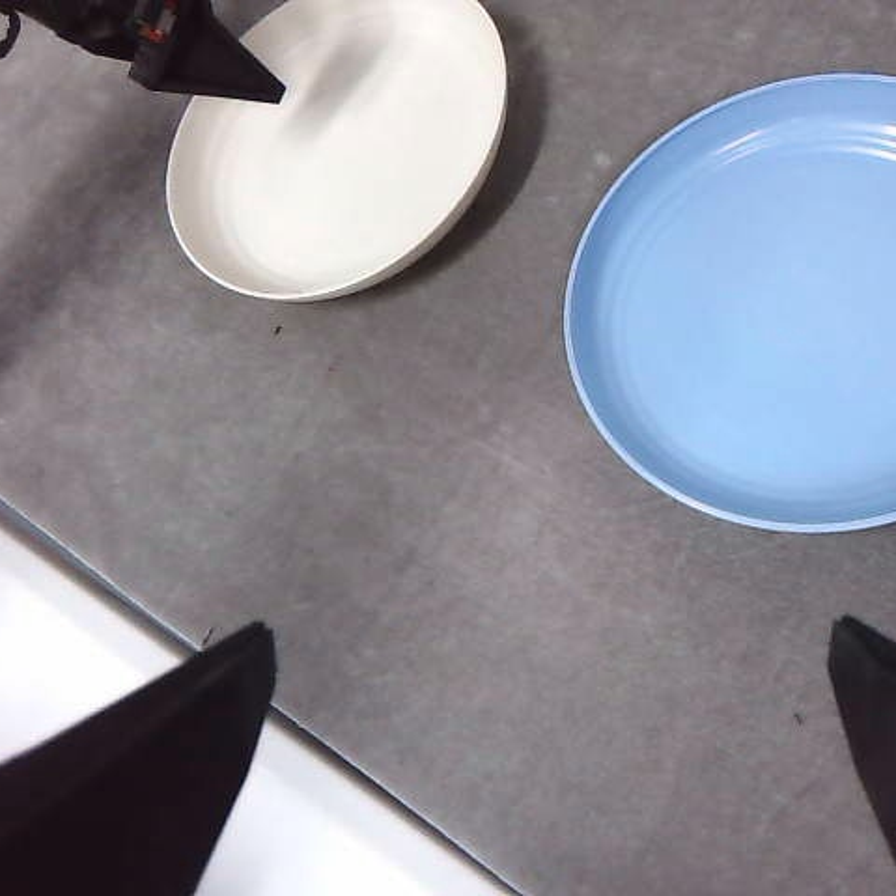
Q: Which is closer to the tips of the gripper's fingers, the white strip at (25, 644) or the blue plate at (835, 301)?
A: blue plate
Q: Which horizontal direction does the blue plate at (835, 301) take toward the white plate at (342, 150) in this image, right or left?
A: left
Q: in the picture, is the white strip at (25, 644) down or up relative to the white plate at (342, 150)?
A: down
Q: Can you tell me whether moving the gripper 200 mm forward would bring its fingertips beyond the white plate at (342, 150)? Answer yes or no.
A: No.
